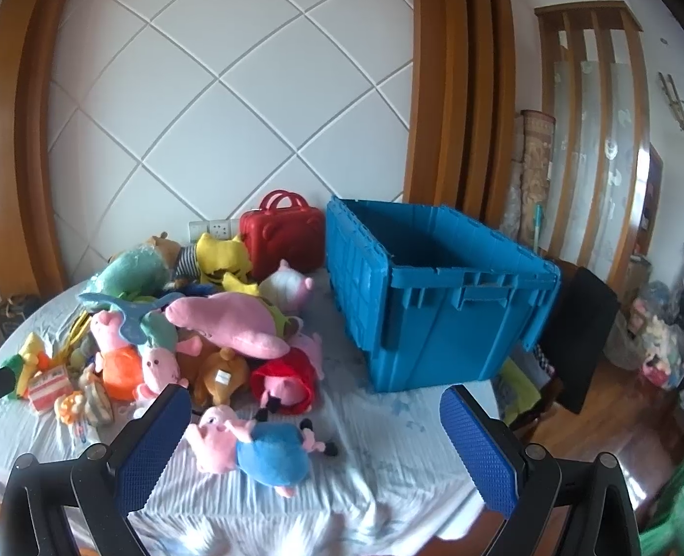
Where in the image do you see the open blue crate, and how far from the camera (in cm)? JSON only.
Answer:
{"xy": [440, 297], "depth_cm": 48.0}

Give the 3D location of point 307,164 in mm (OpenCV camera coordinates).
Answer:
(-124, -430, 1078)

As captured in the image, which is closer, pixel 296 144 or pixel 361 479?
pixel 361 479

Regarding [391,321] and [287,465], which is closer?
[287,465]

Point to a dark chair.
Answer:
(577, 337)

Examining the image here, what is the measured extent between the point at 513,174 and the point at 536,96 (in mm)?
576

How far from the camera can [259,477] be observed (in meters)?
0.347

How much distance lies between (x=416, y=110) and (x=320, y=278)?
73.8 cm

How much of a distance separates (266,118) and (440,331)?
0.919m

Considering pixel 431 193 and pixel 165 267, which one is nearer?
pixel 165 267

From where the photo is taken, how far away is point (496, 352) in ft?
1.943

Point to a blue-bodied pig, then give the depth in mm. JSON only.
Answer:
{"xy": [254, 449], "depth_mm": 357}

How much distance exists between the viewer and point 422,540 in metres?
0.474

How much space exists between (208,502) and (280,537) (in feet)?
0.487

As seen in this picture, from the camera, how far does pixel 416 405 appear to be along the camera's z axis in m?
0.563

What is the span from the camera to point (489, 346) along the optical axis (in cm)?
57.9

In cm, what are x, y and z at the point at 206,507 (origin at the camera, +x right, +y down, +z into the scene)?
(-19.4, 33.7, 31.8)

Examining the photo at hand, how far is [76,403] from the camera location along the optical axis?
35.8 centimetres

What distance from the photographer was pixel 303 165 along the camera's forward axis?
3.528 feet

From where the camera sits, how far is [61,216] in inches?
32.18
